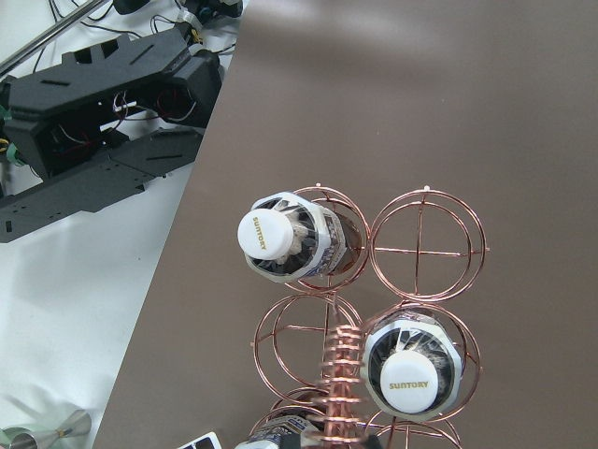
[request] how far is it the basket at (x=428, y=251) to the spot at pixel (x=365, y=49)
Use cm. Round it.
[reply] 27 centimeters
[request] Is the spot at pixel (x=442, y=266) in excess of 20 centimeters from the lens?
[reply] yes
[request] Judging by depth only, is the spot at pixel (x=95, y=325) nearer to the viewer than the basket at (x=428, y=251)?
[reply] no
[request] Is the spot at pixel (x=208, y=144) nearer than 100 centimeters to the camera or not?
[reply] yes
[request] How far is the spot at pixel (x=208, y=144) to the spot at pixel (x=417, y=73) (cm)? Round it.
[reply] 29 centimeters
[request] What is the distance between the spot at pixel (x=442, y=266) and the spot at pixel (x=95, y=325), measured point to point (cm)? Round it.
[reply] 55 centimeters
